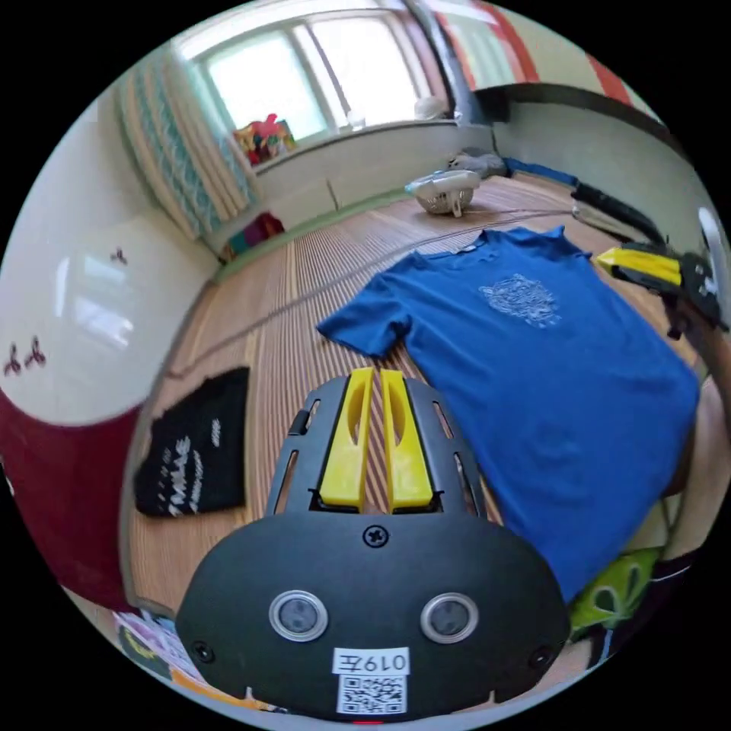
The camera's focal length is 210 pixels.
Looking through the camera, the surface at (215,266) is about 1.89 meters away.
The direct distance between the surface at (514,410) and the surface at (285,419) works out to 0.55 meters.
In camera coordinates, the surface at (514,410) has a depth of 0.36 meters.
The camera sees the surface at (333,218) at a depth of 1.73 meters.
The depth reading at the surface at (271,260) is 1.47 meters.
